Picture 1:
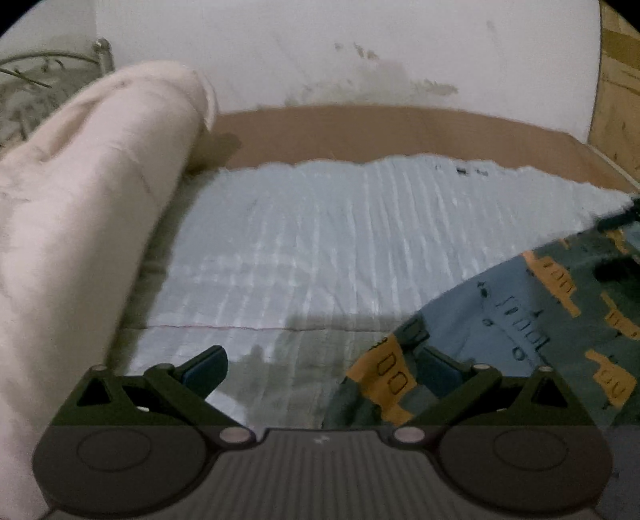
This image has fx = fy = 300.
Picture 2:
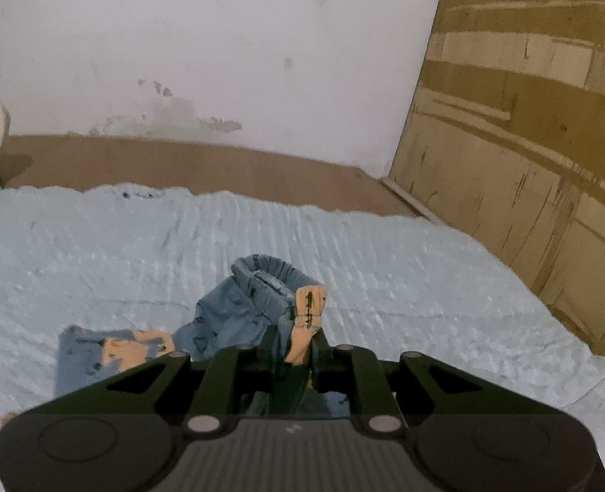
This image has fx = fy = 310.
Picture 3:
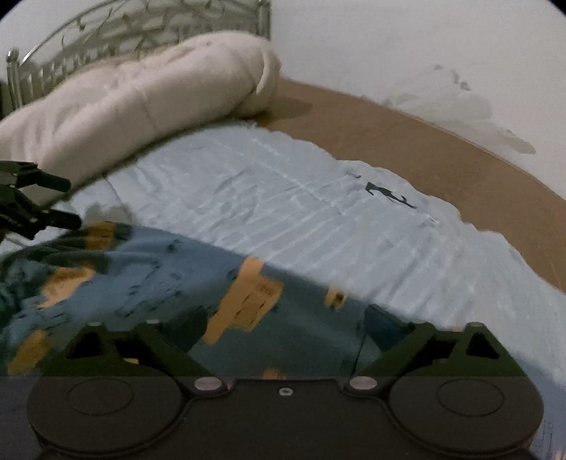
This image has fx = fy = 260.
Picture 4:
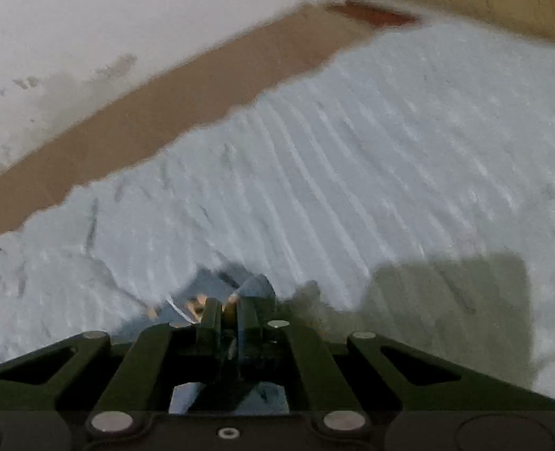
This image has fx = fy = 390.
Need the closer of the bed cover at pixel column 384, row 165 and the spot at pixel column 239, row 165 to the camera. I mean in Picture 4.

the bed cover at pixel column 384, row 165

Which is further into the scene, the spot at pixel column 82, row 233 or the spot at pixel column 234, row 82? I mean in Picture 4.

the spot at pixel column 234, row 82

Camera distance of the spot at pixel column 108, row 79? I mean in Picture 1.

370 mm

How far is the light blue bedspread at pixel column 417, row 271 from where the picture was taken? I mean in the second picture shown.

485 mm

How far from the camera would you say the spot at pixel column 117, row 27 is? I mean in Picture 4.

992 mm

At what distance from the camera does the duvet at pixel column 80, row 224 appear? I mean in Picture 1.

170 mm

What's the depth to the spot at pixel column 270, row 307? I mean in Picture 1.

234 mm

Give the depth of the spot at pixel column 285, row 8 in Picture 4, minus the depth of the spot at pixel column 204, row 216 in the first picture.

709 mm

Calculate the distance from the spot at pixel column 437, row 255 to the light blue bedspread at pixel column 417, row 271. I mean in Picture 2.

93 mm

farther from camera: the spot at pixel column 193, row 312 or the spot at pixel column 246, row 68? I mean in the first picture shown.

the spot at pixel column 246, row 68

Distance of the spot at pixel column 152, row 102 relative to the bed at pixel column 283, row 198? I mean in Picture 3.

337 mm

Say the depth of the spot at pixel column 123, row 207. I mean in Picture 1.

226 mm

